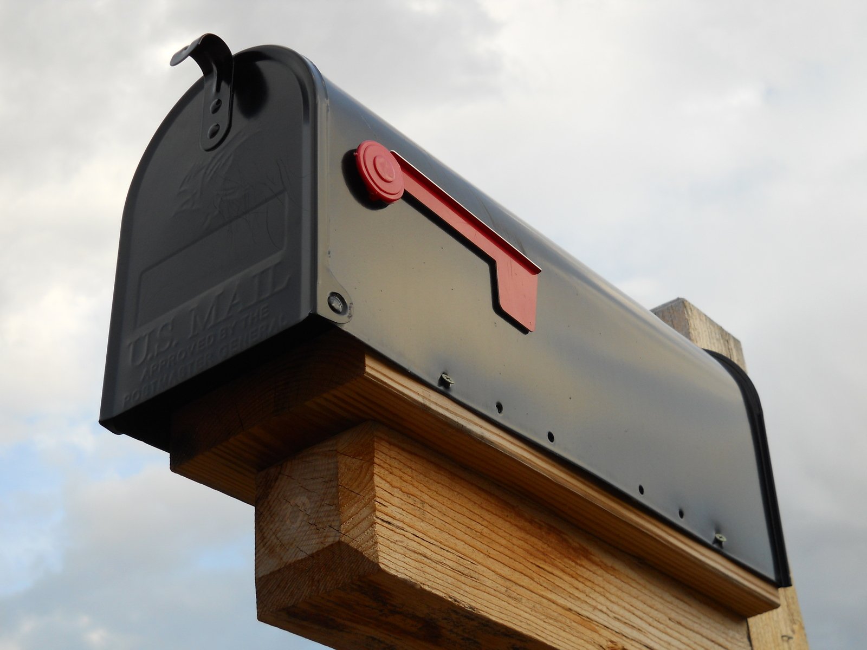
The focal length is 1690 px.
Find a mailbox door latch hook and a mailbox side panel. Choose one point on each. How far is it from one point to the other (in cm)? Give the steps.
Mailbox door latch hook: at (213, 86), depth ≈ 96.3 cm
Mailbox side panel: at (551, 368), depth ≈ 98.3 cm
Offset in the image plane ≈ 25.2 cm
Depth offset = 98.3 − 96.3 = 2.0 cm
Total distance = √(offset in the image plane² + depth offset²) = √(25.2² + 2.0²) = 25.3 cm
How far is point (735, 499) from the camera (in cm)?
111.8
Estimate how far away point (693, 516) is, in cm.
105.3
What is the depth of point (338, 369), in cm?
86.2
